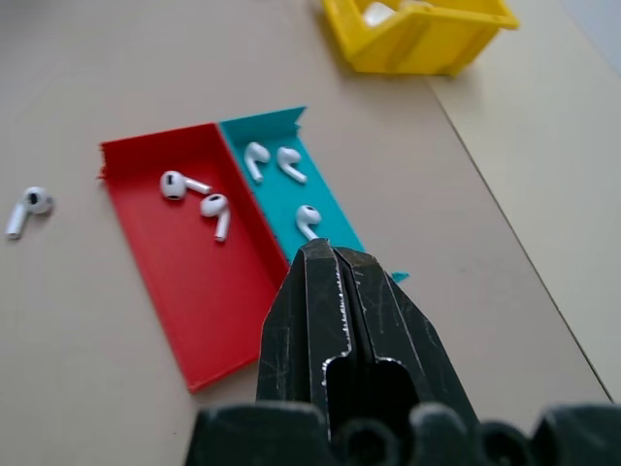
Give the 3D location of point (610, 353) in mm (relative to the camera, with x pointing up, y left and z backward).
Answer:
(-100, -251, -311)

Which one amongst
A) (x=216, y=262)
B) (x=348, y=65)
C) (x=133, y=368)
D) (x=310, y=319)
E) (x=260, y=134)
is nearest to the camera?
(x=310, y=319)

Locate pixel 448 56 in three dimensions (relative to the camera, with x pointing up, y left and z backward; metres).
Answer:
(0.177, -0.144, -0.382)

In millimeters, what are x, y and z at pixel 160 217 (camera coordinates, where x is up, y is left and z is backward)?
(9, 89, -237)

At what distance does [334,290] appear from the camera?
2.75 inches

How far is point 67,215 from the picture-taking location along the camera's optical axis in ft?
0.729

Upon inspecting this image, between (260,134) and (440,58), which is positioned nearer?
(260,134)

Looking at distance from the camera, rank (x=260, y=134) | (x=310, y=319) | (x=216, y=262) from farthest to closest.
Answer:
(x=260, y=134)
(x=216, y=262)
(x=310, y=319)

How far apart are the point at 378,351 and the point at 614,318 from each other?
37.8 centimetres

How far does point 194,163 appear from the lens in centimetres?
25.7

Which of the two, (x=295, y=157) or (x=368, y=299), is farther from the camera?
(x=295, y=157)

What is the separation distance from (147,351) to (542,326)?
29.0 centimetres

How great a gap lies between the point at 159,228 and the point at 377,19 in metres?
0.286

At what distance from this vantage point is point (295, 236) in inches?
10.30

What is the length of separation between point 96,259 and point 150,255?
0.096ft

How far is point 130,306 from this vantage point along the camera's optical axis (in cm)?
21.1

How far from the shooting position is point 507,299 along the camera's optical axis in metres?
0.302

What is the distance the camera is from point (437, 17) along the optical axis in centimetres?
32.3

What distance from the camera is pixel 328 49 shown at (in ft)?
1.197

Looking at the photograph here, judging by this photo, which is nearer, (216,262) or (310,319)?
(310,319)

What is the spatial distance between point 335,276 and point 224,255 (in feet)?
0.576

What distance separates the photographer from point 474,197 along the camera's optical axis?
1.126ft

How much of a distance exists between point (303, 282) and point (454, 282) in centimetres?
24.7
